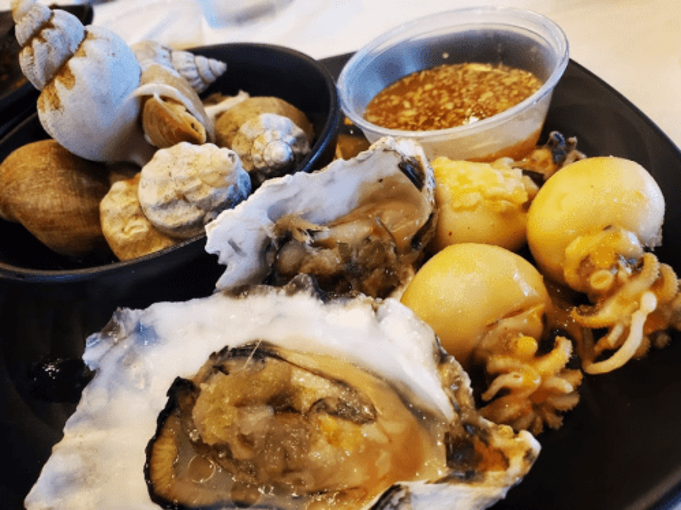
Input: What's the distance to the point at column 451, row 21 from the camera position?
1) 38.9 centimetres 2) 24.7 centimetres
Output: 1
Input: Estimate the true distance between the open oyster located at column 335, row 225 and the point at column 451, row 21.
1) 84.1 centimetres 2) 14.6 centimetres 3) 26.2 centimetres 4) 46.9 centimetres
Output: 2
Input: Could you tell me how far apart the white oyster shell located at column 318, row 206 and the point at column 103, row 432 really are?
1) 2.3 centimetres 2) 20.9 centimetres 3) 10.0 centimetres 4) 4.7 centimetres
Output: 3
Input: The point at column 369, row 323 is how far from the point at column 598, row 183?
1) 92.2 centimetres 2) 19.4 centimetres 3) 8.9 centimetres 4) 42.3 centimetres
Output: 3
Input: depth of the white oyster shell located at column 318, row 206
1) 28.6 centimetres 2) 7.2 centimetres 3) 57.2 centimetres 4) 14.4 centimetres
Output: 1
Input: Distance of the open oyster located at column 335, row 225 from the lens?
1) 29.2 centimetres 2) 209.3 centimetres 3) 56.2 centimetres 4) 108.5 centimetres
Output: 1
